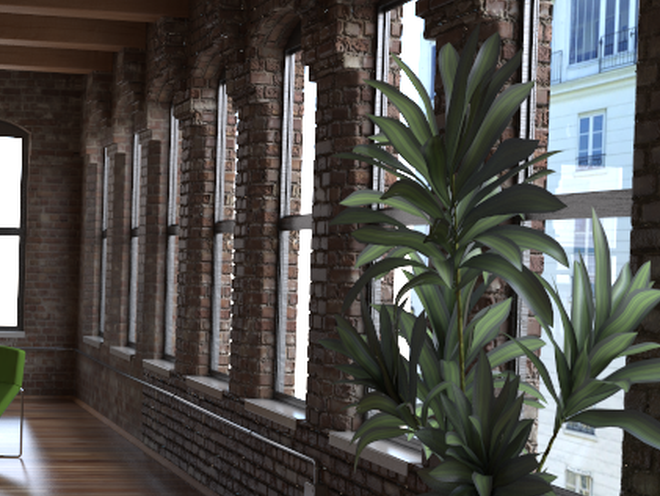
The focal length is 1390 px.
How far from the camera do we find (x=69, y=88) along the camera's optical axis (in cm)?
1397

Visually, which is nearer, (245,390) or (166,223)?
(245,390)

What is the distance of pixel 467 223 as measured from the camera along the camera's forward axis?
11.8 feet

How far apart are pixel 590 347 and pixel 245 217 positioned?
4.66 meters

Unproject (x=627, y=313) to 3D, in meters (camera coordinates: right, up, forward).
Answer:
(0.72, -0.16, 3.51)

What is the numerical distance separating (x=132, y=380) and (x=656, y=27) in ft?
25.2

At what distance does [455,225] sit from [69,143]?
35.3 ft

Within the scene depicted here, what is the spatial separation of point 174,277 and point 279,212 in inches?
108

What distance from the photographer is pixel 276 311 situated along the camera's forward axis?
7.99m

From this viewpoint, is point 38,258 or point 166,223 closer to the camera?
point 166,223

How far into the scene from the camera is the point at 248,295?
806cm

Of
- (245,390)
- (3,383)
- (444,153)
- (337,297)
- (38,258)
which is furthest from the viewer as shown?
(38,258)

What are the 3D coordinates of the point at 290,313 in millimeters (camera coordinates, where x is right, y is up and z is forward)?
(-222, -364, 7789)

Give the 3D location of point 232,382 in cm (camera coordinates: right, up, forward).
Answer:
(-58, -80, 825)

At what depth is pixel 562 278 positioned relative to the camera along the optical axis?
4.92 meters

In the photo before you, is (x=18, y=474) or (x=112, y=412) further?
(x=112, y=412)

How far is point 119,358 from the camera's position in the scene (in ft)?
38.4

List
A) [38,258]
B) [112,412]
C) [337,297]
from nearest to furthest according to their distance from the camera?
1. [337,297]
2. [112,412]
3. [38,258]

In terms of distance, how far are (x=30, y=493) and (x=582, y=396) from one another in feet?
18.0

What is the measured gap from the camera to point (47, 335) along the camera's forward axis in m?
13.9

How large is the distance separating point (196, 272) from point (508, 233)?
5.94 m

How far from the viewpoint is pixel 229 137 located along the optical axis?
364 inches

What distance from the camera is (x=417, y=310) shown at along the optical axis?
6085mm
